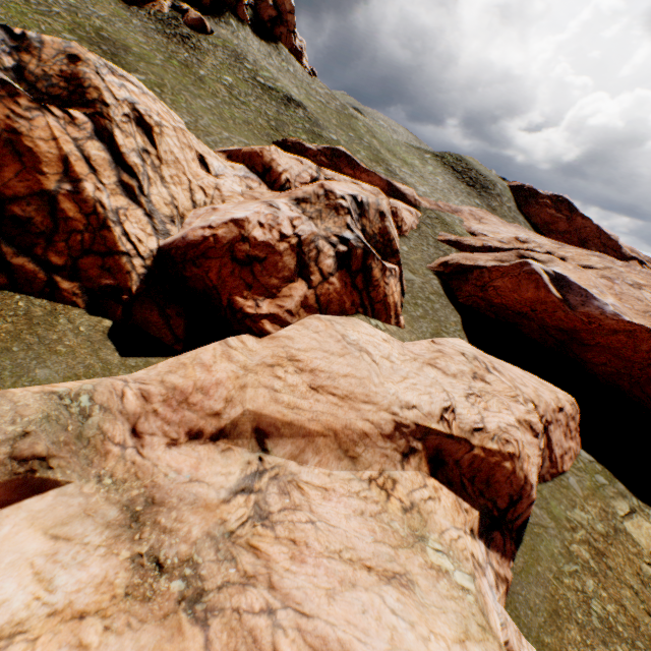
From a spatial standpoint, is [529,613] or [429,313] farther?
[429,313]

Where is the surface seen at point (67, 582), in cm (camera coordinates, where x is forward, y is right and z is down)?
(675, -534, 532)

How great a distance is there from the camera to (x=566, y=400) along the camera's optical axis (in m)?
20.0

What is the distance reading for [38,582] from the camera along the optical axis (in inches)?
263

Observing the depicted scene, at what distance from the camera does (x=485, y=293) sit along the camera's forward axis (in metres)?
27.0

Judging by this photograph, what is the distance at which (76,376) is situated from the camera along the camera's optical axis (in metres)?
11.1

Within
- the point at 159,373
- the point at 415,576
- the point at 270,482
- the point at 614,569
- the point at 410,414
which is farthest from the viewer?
the point at 614,569

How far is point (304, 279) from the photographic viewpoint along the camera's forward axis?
1620 centimetres

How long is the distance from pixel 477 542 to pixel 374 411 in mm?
5606

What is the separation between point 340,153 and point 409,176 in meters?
15.9

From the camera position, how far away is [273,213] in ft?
52.4

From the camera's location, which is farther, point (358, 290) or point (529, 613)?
point (358, 290)

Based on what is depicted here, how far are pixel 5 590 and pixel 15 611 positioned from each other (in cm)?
57

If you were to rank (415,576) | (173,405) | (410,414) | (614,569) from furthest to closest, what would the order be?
(614,569) > (410,414) > (173,405) > (415,576)

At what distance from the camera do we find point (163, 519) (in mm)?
8320

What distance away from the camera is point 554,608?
12398mm

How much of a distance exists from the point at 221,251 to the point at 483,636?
47.7 ft

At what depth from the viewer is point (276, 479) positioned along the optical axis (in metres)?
10.1

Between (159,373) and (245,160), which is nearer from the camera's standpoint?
(159,373)

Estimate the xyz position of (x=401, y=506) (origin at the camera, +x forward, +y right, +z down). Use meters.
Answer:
(10.50, 2.44, 5.82)

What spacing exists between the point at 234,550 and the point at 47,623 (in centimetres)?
349

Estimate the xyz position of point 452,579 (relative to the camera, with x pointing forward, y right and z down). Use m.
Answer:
(8.45, 3.29, 6.59)

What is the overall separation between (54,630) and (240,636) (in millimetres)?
3451
